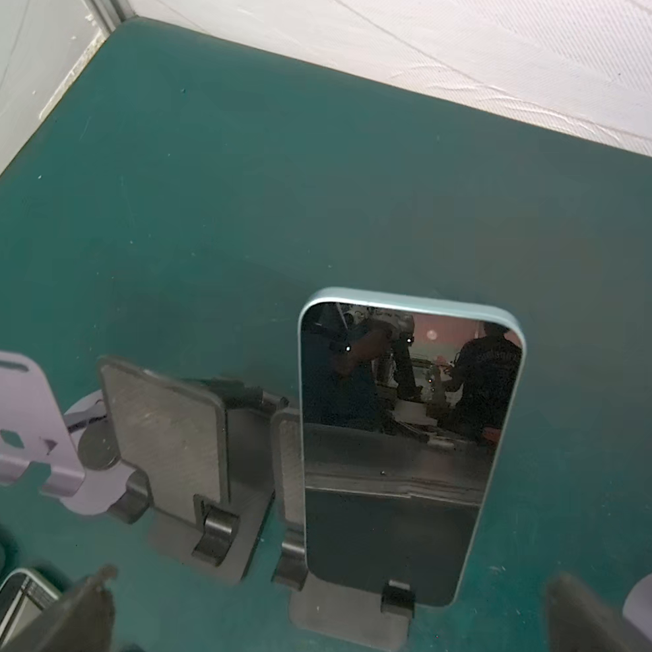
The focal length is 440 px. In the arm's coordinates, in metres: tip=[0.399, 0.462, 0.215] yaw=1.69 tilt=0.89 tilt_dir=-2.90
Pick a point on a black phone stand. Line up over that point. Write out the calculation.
Black phone stand: pixel (348, 622)
Going straight down, the gripper lands at: (362, 576)
Offset right in the picture ~ -0.014 m
Offset up in the picture ~ -0.025 m
Picture right, in the arm's axes = (cos(yaw), sin(yaw)) = (cos(1.69), sin(1.69)) = (-0.119, 0.993)
Picture up, in the arm's axes = (-sin(yaw), cos(yaw)) = (-0.993, -0.119)
Move = offset right * picture right + offset up * picture up = -0.014 * (-0.119, 0.993) + (-0.025) * (-0.993, -0.119) = (0.026, -0.011) m
Goal = tip + move = (0.399, 0.462) + (0.026, -0.011) = (0.425, 0.451) m
Length of the move = sqrt(0.026**2 + (-0.011)**2) = 0.028 m
Lined up already (within 0.02 m)? 0.028 >= 0.02, so no
